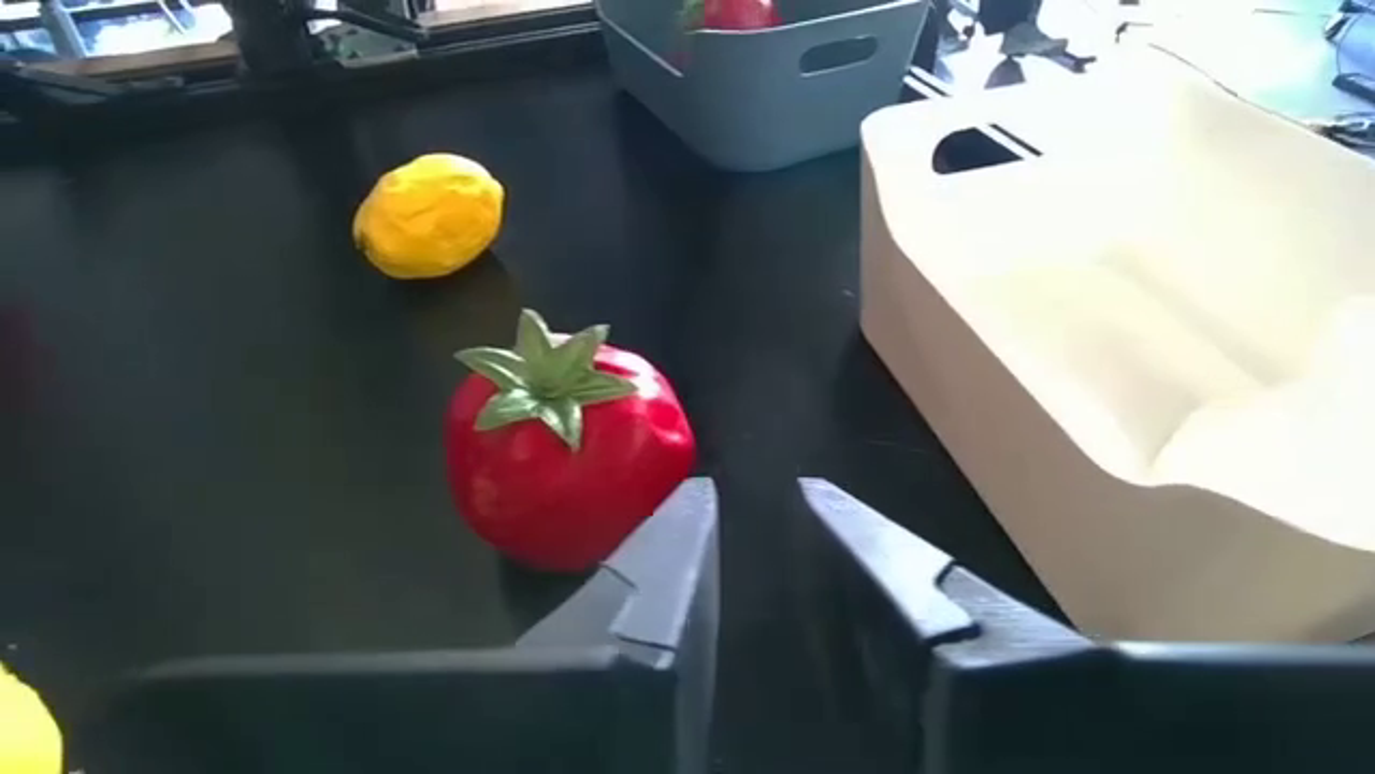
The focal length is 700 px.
Which half of a mirrored copy of this photo contains the yellow lemon located at (426, 222), right or left? Return JSON.
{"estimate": "right"}
If the yellow lemon located at (426, 222) were pushed sideways toward the image's middle, would it go right or left? Return JSON.
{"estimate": "right"}
Under the convention that brightness falls off with distance from the lens in a depth image, which object shows up more brightly, the yellow lemon located at (426, 222) or the tomato located at (570, 448)? Return JSON.
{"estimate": "the tomato"}
